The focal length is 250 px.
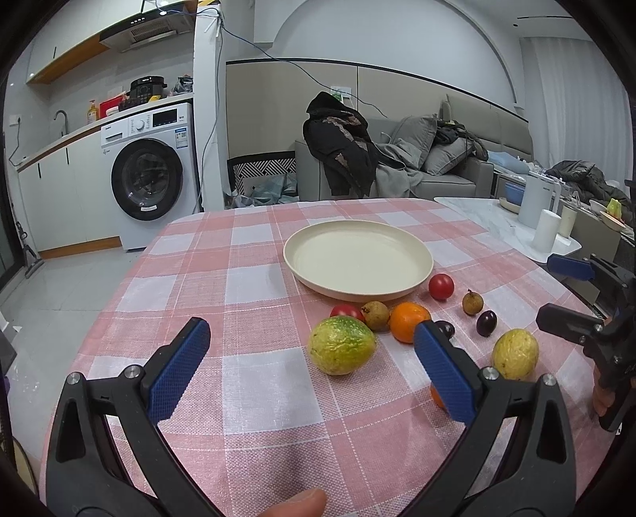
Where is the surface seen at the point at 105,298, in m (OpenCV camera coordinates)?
(-1.229, 0.285, 1.053)

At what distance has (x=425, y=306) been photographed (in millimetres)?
290

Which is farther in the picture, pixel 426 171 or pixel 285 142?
pixel 285 142

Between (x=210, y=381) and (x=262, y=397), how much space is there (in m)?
0.05

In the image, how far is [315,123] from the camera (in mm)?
1282

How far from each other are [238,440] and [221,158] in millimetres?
1573

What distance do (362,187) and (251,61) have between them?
169.0cm

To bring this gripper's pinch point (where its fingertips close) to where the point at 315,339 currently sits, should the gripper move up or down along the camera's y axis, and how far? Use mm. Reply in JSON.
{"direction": "down", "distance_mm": 41}

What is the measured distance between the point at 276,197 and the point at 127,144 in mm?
1387

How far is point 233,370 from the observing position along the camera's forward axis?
0.673 feet

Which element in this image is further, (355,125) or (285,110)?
(285,110)

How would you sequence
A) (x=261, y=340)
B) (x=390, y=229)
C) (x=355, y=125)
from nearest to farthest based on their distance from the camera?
(x=261, y=340) < (x=390, y=229) < (x=355, y=125)

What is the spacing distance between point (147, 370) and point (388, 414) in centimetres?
18.3

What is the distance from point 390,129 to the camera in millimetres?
2064

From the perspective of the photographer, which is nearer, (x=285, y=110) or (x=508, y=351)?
(x=508, y=351)

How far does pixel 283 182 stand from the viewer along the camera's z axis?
227.3 centimetres

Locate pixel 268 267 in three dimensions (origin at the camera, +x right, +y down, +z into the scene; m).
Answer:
(-0.067, 0.026, 0.380)

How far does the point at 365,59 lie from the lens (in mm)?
1895

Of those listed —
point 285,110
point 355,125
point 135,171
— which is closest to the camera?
point 135,171

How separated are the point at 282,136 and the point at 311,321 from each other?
7.244 feet

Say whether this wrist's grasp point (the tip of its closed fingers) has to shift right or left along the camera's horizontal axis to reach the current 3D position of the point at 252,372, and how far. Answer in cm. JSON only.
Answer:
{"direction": "left", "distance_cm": 5.5}

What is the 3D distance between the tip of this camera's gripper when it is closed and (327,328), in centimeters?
7.6

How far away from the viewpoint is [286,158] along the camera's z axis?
7.203ft

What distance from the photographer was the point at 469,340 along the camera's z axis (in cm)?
22.5

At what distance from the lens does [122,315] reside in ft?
0.82

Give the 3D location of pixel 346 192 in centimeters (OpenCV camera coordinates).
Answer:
(18.8, -31.6, 130.3)

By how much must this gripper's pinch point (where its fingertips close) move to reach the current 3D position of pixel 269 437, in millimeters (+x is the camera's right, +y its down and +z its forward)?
(-32, 110, 16)
